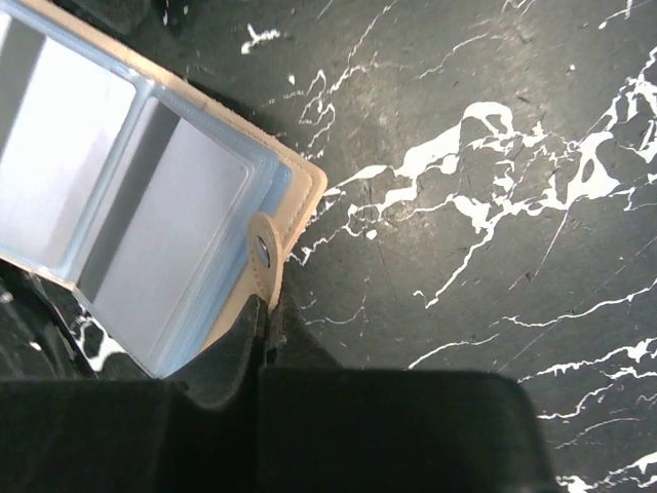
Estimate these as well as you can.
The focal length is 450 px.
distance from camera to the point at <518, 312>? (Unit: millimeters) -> 212 mm
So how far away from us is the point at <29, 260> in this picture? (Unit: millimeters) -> 178 mm
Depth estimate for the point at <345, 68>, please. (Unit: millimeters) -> 177 mm
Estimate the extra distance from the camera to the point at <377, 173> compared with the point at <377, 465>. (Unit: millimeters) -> 160 mm
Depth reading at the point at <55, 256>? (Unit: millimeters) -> 179 mm
